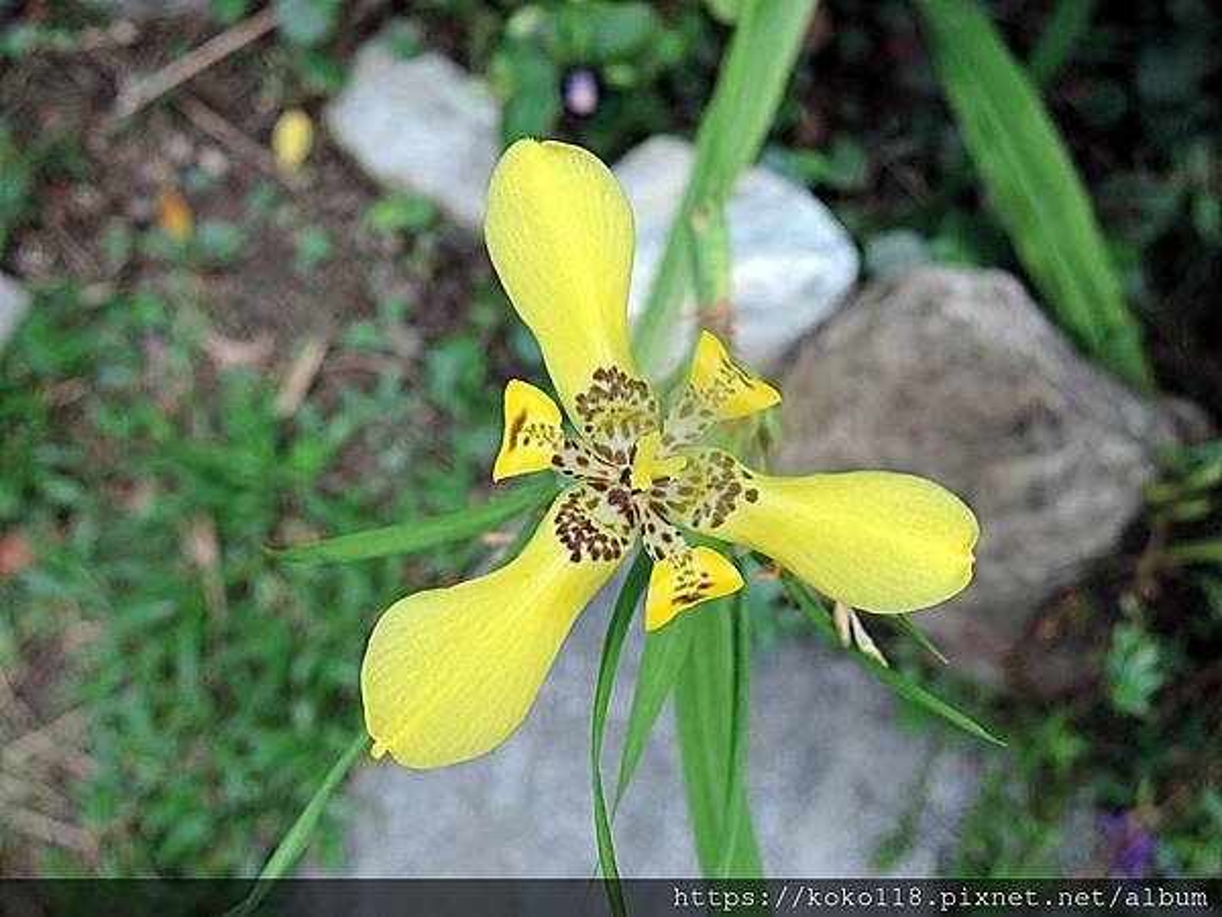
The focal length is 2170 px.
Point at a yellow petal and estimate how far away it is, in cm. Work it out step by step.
Location: (844, 530)
Endpoints: (681, 481), (970, 559)
Size in the image = √((970 − 681)² + (559 − 481)²) = 299 px
Real size ≈ 4.4 cm
Distance from the camera = focal length × real size / size in the image = 2170 × 4.4 / 299 = 31.9 cm
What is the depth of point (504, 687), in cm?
31.6
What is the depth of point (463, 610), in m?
0.318
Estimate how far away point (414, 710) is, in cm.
31.1
